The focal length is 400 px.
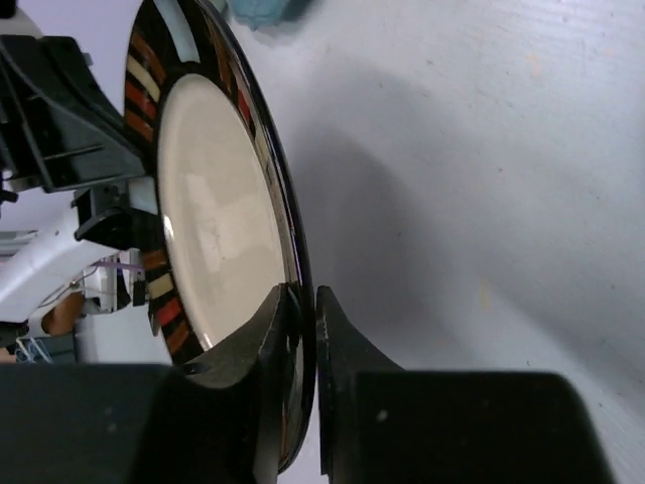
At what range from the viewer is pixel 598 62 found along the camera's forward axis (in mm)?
137

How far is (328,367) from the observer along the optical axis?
76 millimetres

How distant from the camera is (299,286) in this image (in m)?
0.12

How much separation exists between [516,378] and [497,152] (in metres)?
0.16

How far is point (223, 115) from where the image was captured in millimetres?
173

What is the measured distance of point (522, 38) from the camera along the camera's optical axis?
15.8cm

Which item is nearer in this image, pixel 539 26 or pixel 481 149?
pixel 539 26

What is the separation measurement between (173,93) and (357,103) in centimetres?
10.9

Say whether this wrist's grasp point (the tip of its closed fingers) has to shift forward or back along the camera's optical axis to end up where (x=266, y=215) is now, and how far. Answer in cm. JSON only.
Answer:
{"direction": "forward", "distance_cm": 2.1}

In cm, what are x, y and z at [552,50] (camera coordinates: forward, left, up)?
(14.9, -8.8, 7.5)

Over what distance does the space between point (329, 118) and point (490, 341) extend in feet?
0.58

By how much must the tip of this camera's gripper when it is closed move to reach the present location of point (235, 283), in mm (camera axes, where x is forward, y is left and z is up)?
(59, 40, -2)

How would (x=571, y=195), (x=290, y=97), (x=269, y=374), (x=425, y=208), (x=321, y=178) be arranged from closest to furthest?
1. (x=269, y=374)
2. (x=571, y=195)
3. (x=425, y=208)
4. (x=321, y=178)
5. (x=290, y=97)

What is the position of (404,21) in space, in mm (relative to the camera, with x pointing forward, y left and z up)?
(209, -44, 121)

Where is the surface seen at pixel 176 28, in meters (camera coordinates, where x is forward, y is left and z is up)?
(0.165, 0.062, 0.093)

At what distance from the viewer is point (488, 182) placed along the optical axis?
17.7 cm

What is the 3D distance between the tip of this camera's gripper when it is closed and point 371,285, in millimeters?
109

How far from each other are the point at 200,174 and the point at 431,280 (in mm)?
138

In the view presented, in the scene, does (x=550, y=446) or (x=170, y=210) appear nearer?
(x=550, y=446)

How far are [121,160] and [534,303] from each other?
248 millimetres

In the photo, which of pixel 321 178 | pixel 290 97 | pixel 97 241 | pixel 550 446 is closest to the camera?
pixel 550 446

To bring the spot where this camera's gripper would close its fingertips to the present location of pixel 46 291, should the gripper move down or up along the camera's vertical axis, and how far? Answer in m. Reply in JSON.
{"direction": "down", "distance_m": 0.040}

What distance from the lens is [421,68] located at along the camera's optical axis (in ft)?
0.66

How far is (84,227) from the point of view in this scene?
42.7cm

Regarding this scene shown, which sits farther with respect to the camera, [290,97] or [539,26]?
[290,97]

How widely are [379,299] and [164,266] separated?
5.59 inches

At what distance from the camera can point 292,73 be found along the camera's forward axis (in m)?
0.31
